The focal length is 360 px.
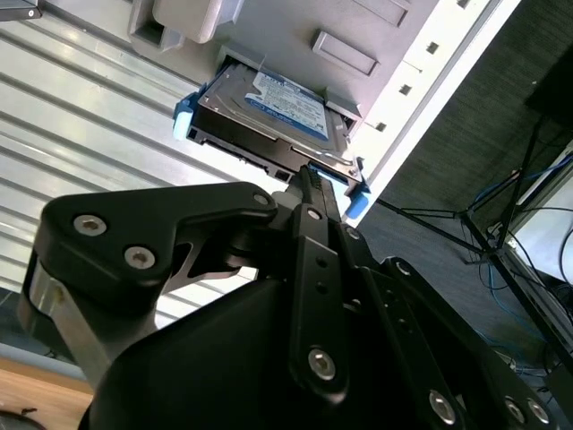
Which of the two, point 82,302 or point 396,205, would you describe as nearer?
point 82,302

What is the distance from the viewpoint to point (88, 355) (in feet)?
0.22

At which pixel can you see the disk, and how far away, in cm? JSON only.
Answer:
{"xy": [269, 111], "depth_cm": 21.7}

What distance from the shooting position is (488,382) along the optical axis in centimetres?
8.0

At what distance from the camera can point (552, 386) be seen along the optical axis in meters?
1.62

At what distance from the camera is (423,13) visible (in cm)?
28.0

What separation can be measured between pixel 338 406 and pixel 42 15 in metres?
0.38

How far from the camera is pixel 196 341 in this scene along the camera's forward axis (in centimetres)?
6.5

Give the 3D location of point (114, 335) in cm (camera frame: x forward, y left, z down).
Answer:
(6.8, 3.3, 2.4)

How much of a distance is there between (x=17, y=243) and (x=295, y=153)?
417 mm

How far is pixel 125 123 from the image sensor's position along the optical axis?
0.35 m

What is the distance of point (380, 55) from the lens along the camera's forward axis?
0.30 meters

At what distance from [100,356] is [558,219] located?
1409 millimetres

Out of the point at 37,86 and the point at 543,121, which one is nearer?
the point at 37,86

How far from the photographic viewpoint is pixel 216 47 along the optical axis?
30.4 centimetres

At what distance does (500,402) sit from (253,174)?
0.32 metres

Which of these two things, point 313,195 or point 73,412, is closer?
point 313,195

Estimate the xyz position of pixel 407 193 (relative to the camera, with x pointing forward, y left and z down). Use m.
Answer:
(1.271, -0.439, -0.071)
